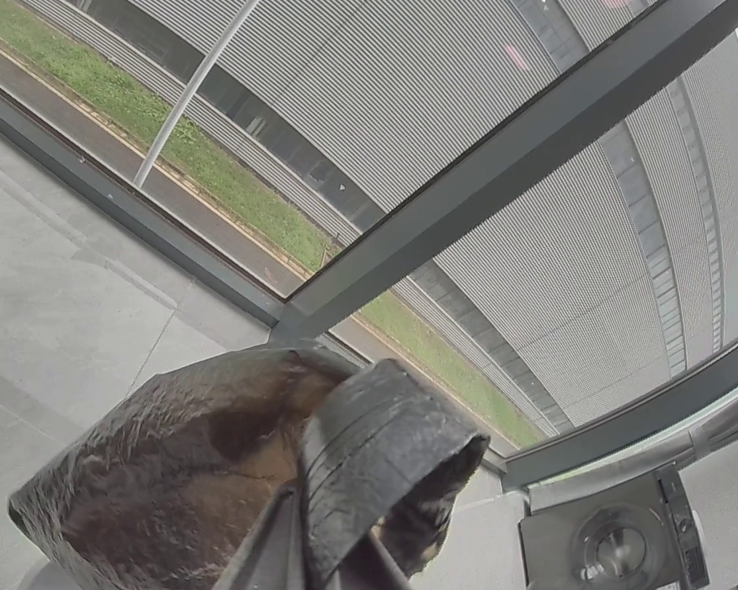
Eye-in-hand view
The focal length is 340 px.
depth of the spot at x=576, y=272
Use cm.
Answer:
Approximately 91.8cm.
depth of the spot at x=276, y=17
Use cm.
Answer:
Approximately 52.4cm.
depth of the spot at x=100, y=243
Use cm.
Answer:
Approximately 65.7cm.
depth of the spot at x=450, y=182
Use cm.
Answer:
Approximately 72.3cm.
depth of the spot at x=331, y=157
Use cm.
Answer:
Approximately 71.3cm.
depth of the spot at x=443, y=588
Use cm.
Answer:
Approximately 98.6cm.
